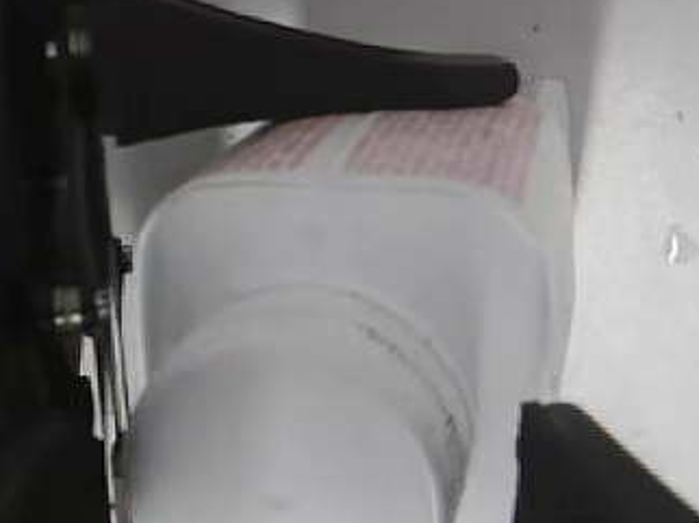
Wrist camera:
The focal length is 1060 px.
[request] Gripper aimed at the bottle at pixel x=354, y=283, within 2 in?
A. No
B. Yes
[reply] B
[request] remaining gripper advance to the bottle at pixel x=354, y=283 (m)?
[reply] 0.006 m
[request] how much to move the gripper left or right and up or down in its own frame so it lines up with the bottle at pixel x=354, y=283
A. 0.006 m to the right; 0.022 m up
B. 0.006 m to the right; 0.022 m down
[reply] A
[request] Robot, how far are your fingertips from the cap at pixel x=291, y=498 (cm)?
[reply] 1.2 cm
